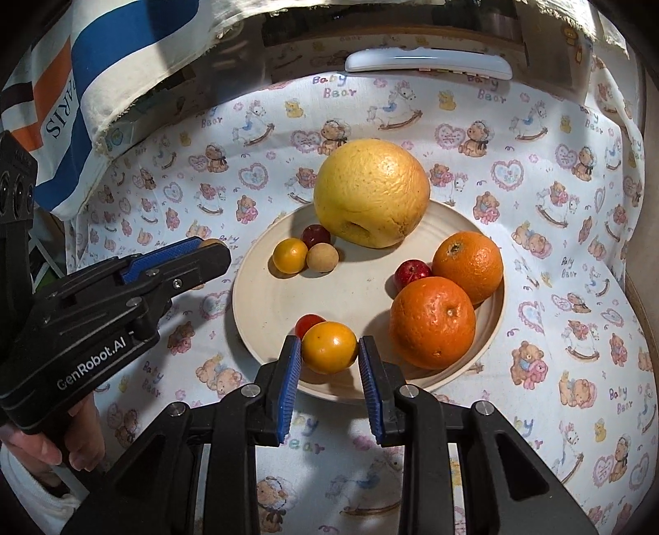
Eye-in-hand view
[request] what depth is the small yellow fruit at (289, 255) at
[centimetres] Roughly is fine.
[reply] About 19 cm
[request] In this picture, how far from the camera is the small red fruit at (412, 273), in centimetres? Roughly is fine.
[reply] About 16 cm
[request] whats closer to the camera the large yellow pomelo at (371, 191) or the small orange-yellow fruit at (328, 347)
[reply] The small orange-yellow fruit
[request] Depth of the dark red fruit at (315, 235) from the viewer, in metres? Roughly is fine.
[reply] About 0.21 m
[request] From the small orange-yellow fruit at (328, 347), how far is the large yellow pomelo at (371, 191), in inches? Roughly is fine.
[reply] About 4 in
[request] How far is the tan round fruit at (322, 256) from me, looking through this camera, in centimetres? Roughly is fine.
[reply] About 19 cm
